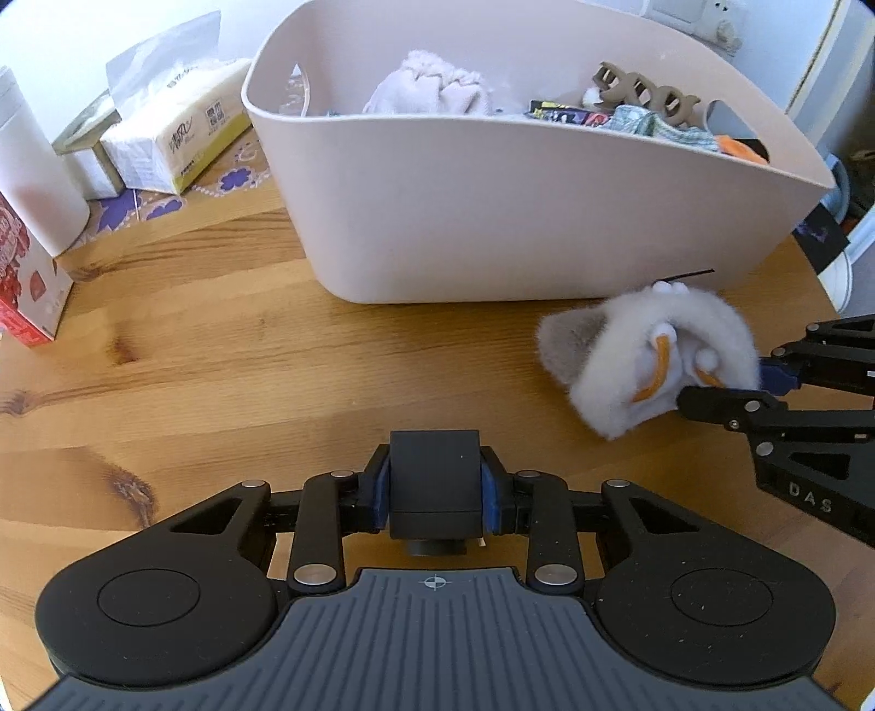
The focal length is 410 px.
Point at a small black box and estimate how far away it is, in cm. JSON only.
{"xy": [435, 482], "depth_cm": 12.7}
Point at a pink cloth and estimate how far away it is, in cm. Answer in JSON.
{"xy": [432, 93], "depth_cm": 14.8}
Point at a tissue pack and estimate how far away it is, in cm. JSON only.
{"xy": [175, 132], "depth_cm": 20.9}
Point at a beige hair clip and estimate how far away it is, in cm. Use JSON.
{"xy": [651, 96], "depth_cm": 20.9}
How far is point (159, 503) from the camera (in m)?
0.160
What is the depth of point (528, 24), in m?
0.214
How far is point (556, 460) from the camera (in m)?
0.179
